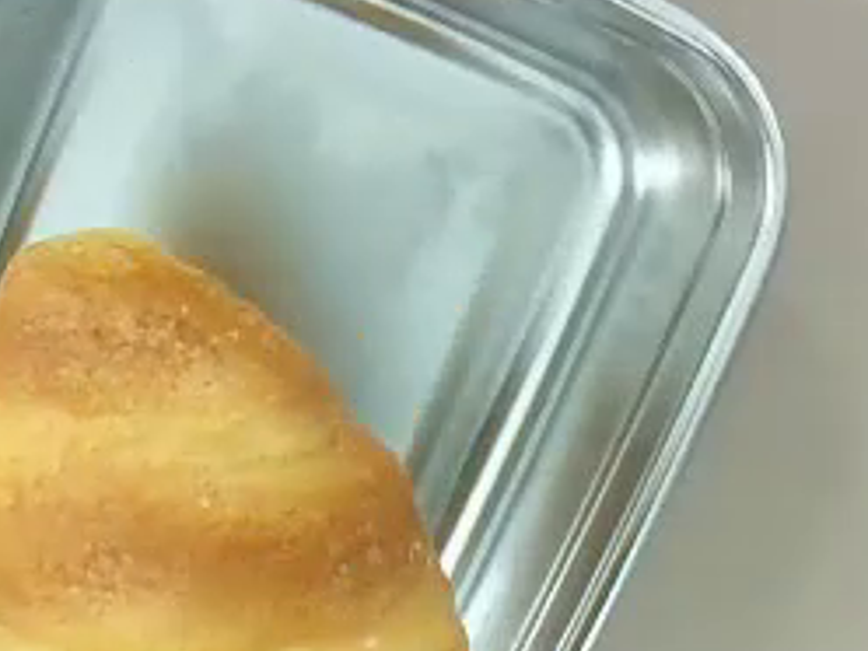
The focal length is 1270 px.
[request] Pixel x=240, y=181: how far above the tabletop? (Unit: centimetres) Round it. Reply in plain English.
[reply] Its height is 0 cm.
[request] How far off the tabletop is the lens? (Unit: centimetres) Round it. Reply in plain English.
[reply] The camera is at 24 cm.
